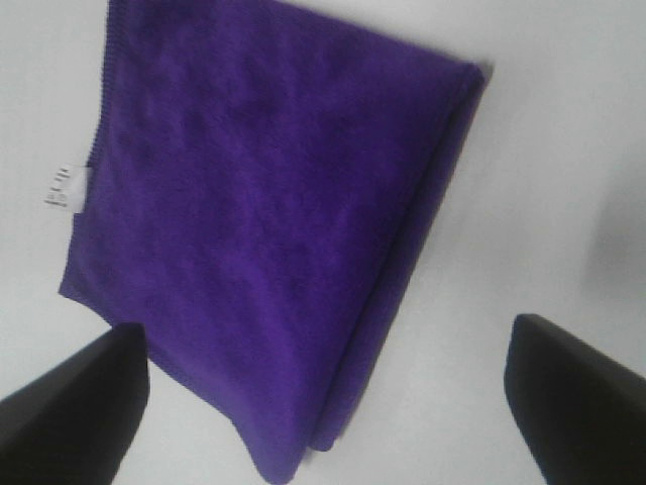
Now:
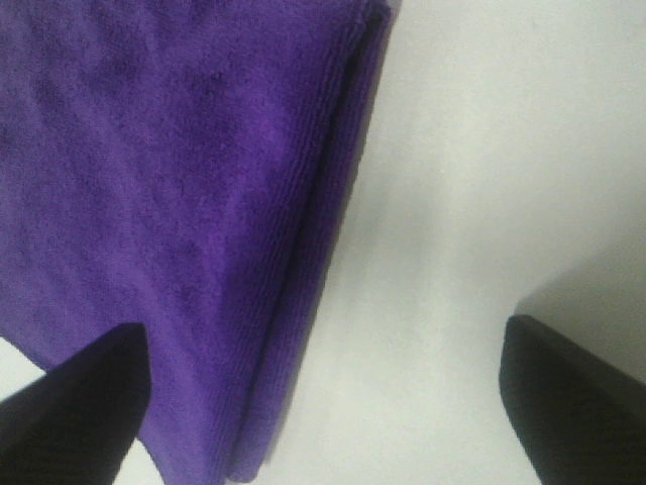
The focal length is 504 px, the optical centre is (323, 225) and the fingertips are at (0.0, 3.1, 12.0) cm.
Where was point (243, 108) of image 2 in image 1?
[363, 142]
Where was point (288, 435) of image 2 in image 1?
[364, 410]
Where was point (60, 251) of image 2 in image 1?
[181, 247]
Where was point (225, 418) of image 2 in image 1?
[316, 390]
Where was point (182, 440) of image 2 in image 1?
[273, 410]
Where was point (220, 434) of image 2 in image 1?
[311, 404]
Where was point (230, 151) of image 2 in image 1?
[347, 173]
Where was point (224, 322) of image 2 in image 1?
[327, 308]
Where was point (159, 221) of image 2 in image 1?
[276, 225]
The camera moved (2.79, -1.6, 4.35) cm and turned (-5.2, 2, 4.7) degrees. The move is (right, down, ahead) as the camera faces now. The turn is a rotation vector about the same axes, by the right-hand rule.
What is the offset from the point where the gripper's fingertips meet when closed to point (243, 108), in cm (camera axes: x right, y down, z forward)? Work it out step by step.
In image 1: (363, 142)
Lens distortion: small
Corrected for the turn = (363, 142) rotated by (5.2, -2, -4.7) degrees = (337, 92)
Disparity in x = 337 - 243 = 94 px
Pixels from centre = 337 - 323 = 14 px
Depth = (focal length * move right - pixels from centre * move ahead) / disparity = (504 * 2.79 - 14 * 4.35) / 94 = (1406.16 - 60.9) / 94 = 1345.26 / 94 = 14.3 cm
Right of the camera = (x - centre x) * depth / focal length = (243 - 323) * 14.3 / 504 = -2.3 cm
Down from the camera = (y - centre y) * depth / focal length = (108 - 225) * 14.3 / 504 = -3.3 cm
Offset = (right, down, depth) - fingertips = (-2.3, -3.3, 14.3) - (0.0, 3.1, 12.0) = (-2.3, -6.4, 2.3) cm
Between the fingers? no
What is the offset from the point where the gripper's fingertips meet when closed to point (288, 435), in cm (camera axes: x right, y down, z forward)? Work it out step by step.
In image 1: (364, 410)
Lens distortion: small
Corrected for the turn = (364, 410) rotated by (5.2, -2, -4.7) degrees = (358, 356)
Disparity in y = 356 - 435 = -79 px
Pixels from centre = 356 - 225 = 131 px
Depth = (focal length * move down - pixels from centre * move ahead) / disparity = (504 * (-1.6) - 131 * 4.35) / (-79) = (-806.4 - 569.85) / (-79) = -1376.25 / (-79) = 17.4 cm
Right of the camera = (x - centre x) * depth / focal length = (288 - 323) * 17.4 / 504 = -1.2 cm
Down from the camera = (y - centre y) * depth / focal length = (435 - 225) * 17.4 / 504 = 7.2 cm
Offset = (right, down, depth) - fingertips = (-1.2, 7.2, 17.4) - (0.0, 3.1, 12.0) = (-1.2, 4.1, 5.4) cm
Between the fingers? no
